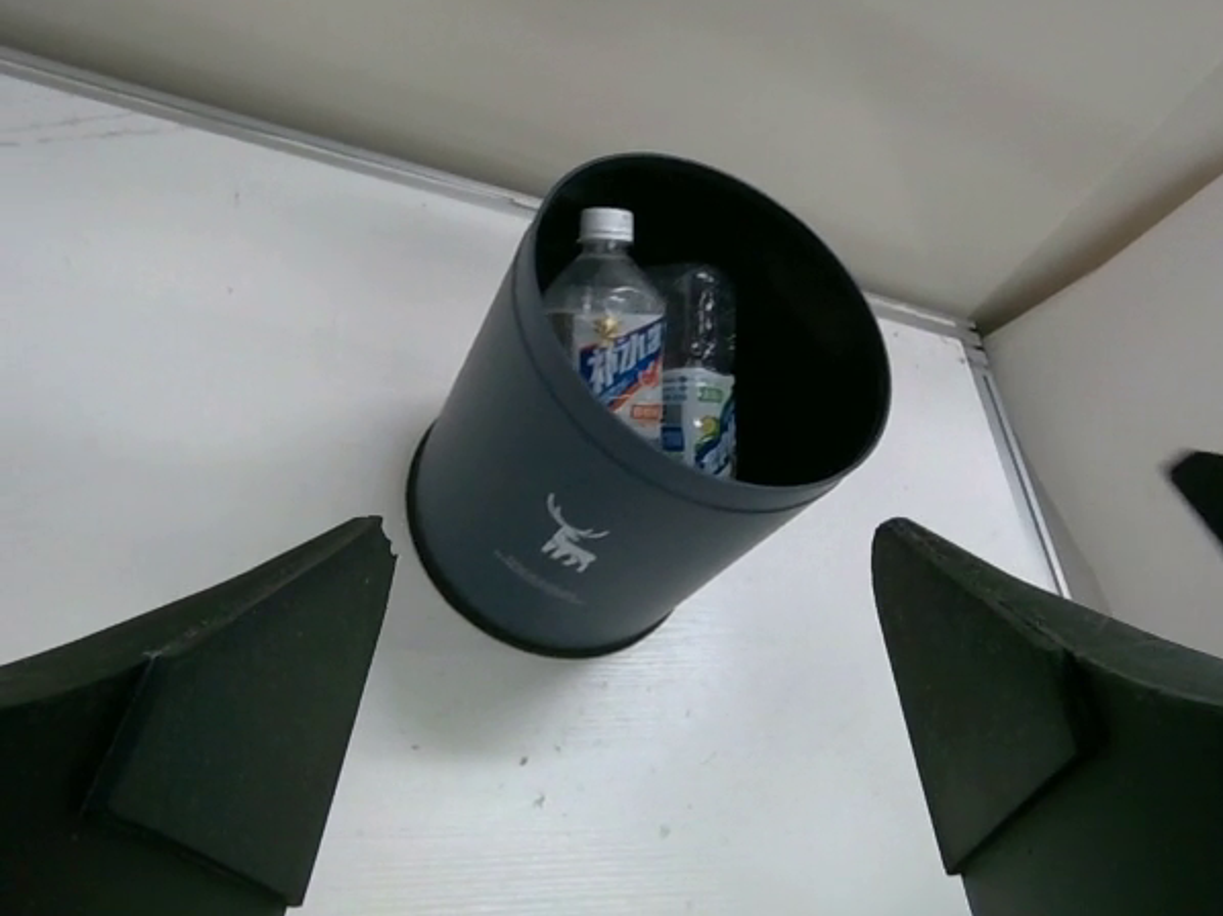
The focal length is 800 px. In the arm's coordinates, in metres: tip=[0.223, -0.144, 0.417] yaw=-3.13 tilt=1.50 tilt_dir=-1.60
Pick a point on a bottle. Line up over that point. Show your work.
Bottle: pixel (602, 303)
Spot straight below the gripper: (330, 839)
Gap right in the picture ≈ 0.061 m
Gap up in the picture ≈ 0.240 m
Picture right, in the arm's axes = (cos(yaw), sin(yaw)) = (cos(-3.13), sin(-3.13)) = (-1.000, -0.012)
Picture up, in the arm's axes = (-sin(yaw), cos(yaw)) = (0.012, -1.000)
Move = gap right × picture right + gap up × picture up = 0.061 × (-1.000, -0.012) + 0.240 × (0.012, -1.000) = (-0.058, -0.241) m
New position = tip + move = (0.223, -0.144) + (-0.058, -0.241) = (0.165, -0.385) m
Length of the move = √((-0.058)² + (-0.241)²) = 0.248 m
Lined up already (within 0.02 m)? 0.248 ≥ 0.02, so no
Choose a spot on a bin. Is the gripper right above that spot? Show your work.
Bin: pixel (561, 532)
Spot straight below the gripper: (330, 839)
Gap right in the picture ≈ 0.070 m
Gap up in the picture ≈ 0.133 m
Picture right, in the arm's axes = (cos(yaw), sin(yaw)) = (cos(-3.13), sin(-3.13)) = (-1.000, -0.012)
Picture up, in the arm's axes = (-sin(yaw), cos(yaw)) = (0.012, -1.000)
Move = gap right × picture right + gap up × picture up = 0.070 × (-1.000, -0.012) + 0.133 × (0.012, -1.000) = (-0.068, -0.134) m
New position = tip + move = (0.223, -0.144) + (-0.068, -0.134) = (0.155, -0.278) m
Length of the move = √((-0.068)² + (-0.134)²) = 0.150 m
Lined up (within 0.02 m)? 0.150 ≥ 0.02, so no
